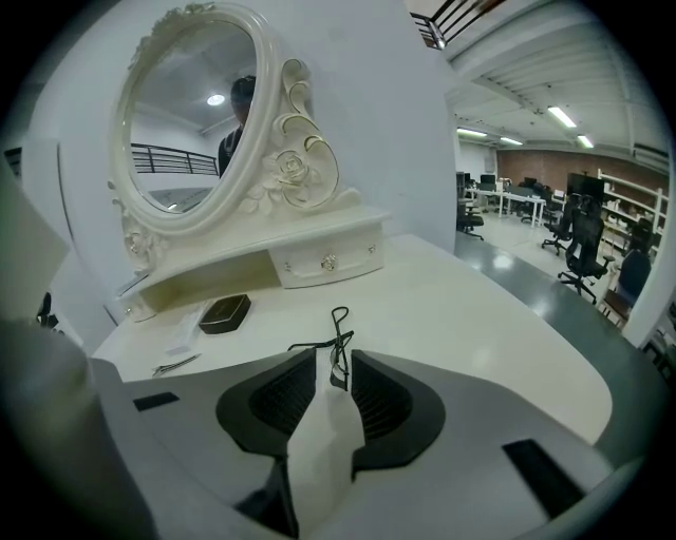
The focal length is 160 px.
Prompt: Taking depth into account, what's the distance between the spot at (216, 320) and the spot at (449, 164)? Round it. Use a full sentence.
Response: As the crow flies, the spot at (216, 320) to the spot at (449, 164) is 59 cm.

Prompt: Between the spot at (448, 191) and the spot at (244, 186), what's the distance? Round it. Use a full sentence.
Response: A string stretched from the spot at (448, 191) to the spot at (244, 186) would measure 49 cm.

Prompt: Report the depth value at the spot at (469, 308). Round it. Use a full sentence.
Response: The picture puts the spot at (469, 308) at a depth of 14 cm.

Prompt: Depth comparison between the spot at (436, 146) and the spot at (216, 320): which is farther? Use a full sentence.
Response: Of the spot at (436, 146) and the spot at (216, 320), the one with the larger depth is the spot at (436, 146).

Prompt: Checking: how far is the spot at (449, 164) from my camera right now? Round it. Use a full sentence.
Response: The camera is separated from the spot at (449, 164) by 31 cm.

